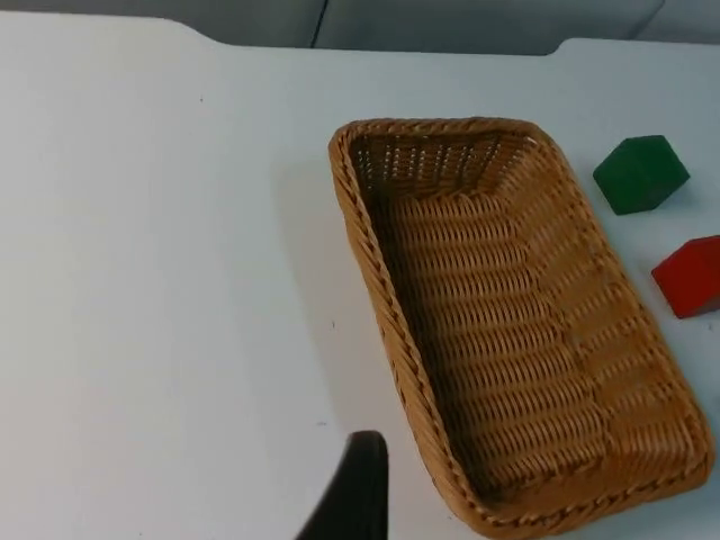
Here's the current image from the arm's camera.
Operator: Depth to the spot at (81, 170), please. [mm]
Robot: About 502 mm from the camera.
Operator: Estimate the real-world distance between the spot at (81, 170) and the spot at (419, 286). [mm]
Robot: Best guess: 259 mm.
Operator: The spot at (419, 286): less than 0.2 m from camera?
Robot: No
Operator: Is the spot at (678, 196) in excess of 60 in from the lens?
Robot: No
